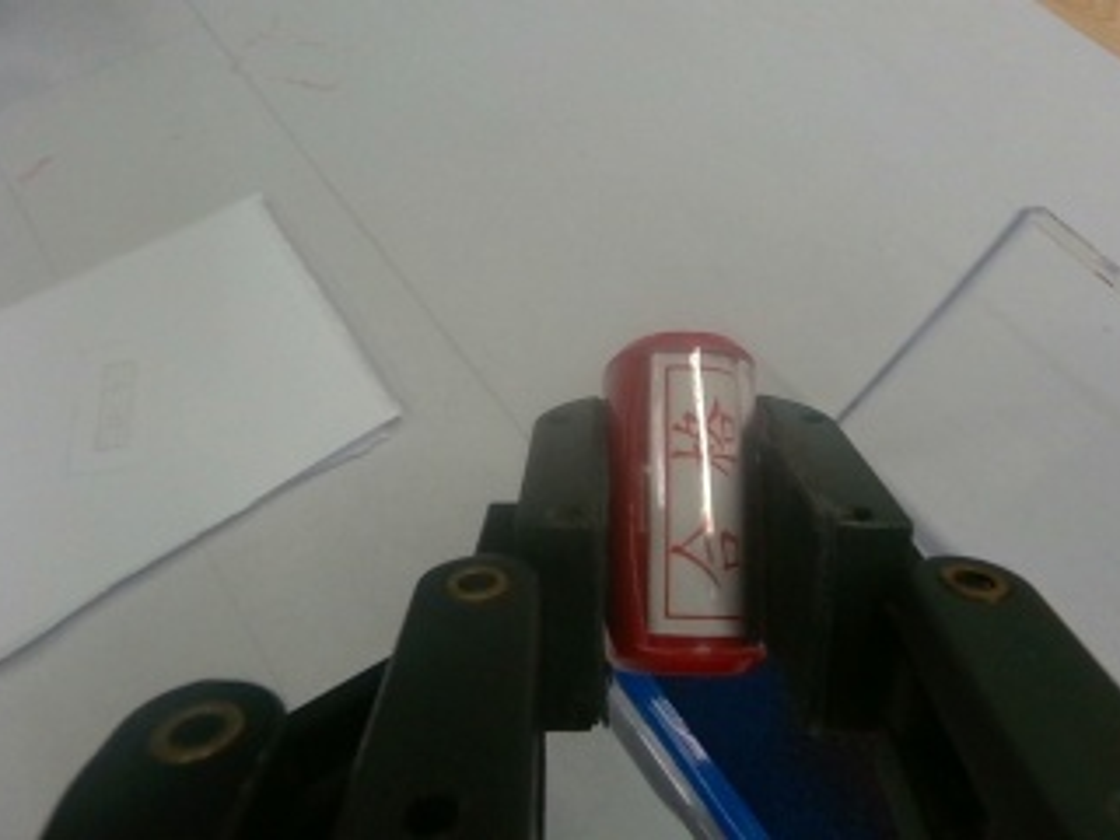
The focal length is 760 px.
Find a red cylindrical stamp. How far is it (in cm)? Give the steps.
Pixel: (680, 393)
Edges: (681, 333), (686, 669)
Apparent size = sqrt((686 - 681)**2 + (669 - 333)**2) = 336 px
True size ~ 4.1 cm
Distance from the camera = focal length * true size / apparent size = 760 * 4.1 / 336 = 9.3 cm
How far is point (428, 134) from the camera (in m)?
0.28
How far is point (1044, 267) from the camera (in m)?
0.26
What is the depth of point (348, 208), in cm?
26.7
